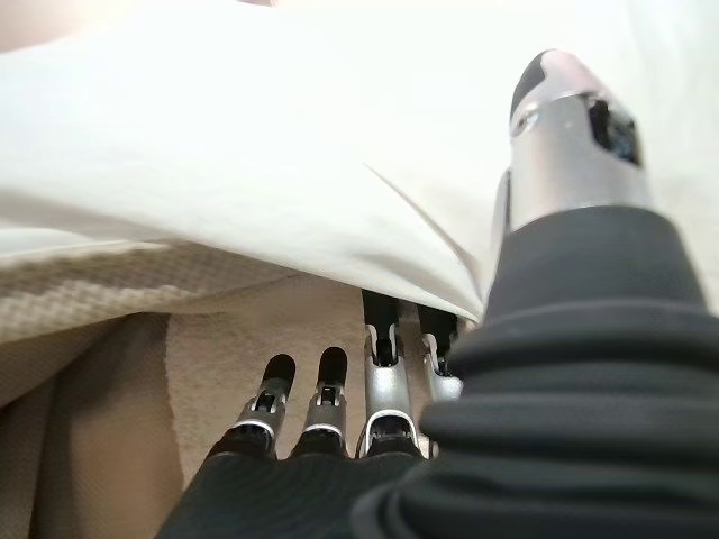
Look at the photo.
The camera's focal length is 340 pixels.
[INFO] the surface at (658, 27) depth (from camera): 140 mm.
